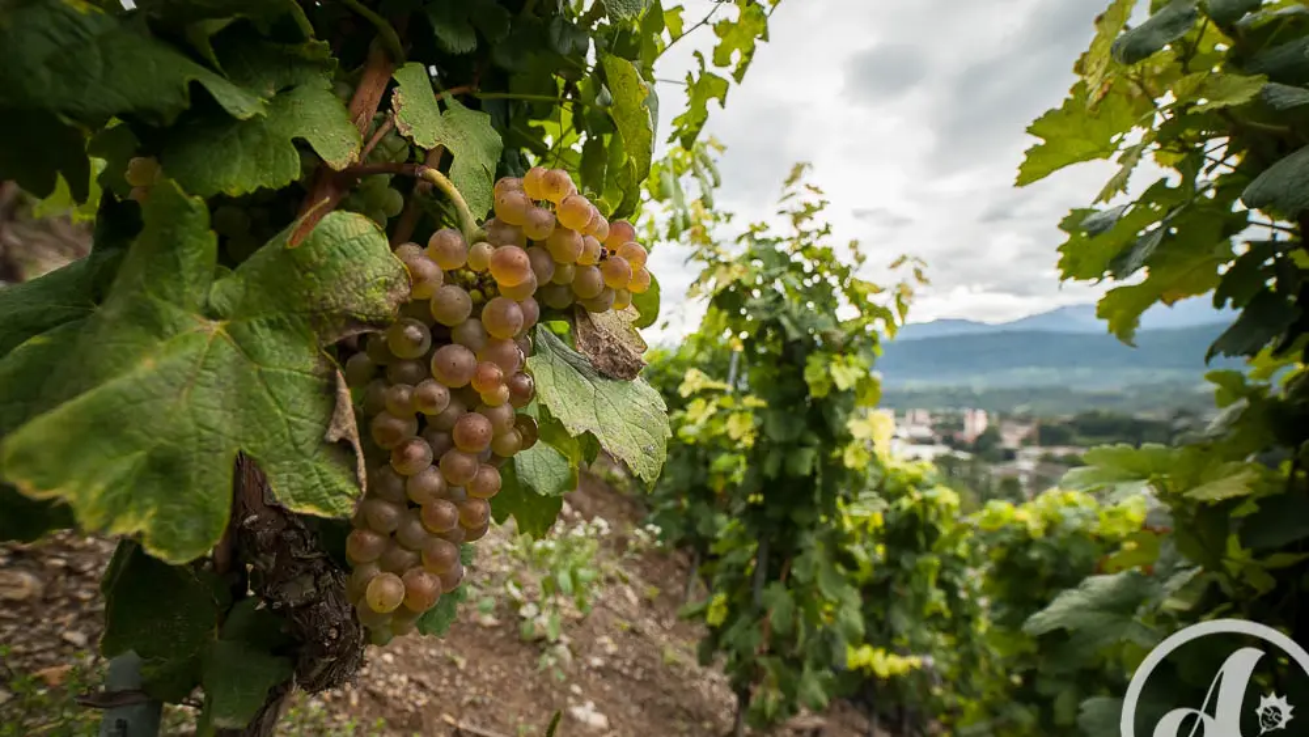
The bunch of white grapes @ column 466, row 384 and the grapevine leaf @ column 259, row 145: distance in cm? A rough figure will do. Answer in JSON.
Answer:
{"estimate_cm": 11}
how long is the bunch of white grapes @ column 466, row 384
[cm] A rough figure will do. Answer in JSON.
Answer:
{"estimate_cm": 17}
Camera distance of the bunch of white grapes @ column 466, row 384 in cm? A rough figure will do. Answer in JSON.
Answer:
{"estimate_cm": 30}
